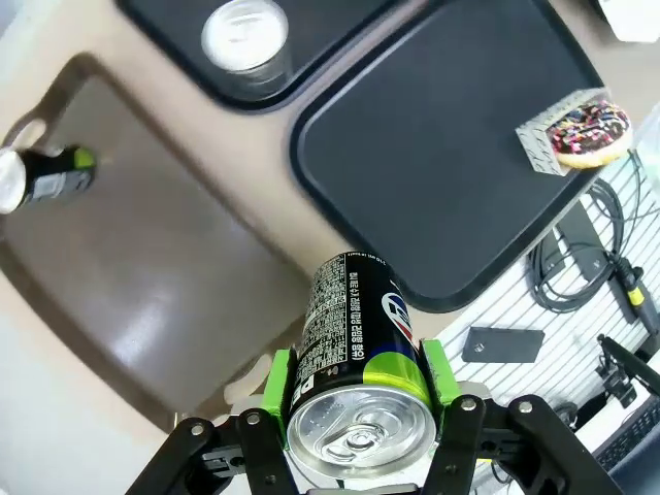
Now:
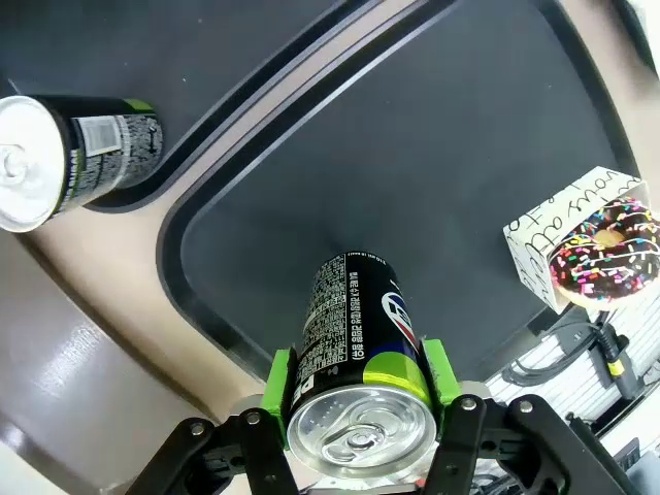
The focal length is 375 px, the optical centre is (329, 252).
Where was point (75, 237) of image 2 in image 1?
[212, 140]
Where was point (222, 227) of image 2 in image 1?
[329, 126]
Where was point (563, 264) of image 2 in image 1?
[558, 139]
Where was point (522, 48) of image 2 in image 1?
[510, 14]
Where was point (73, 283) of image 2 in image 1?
[204, 178]
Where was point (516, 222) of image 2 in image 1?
[523, 124]
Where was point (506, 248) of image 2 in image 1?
[519, 144]
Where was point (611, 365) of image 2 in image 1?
[630, 294]
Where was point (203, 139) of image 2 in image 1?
[316, 69]
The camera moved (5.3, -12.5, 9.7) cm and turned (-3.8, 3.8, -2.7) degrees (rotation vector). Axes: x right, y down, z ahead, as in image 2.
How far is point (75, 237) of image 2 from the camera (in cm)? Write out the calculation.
Match in image 1: (212, 140)
Lens distortion: too large to triangulate
Depth by eye ≈ 22.6 cm
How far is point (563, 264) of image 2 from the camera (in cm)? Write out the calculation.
Match in image 1: (558, 139)
Lens distortion: too large to triangulate
Depth by eye ≈ 20.6 cm
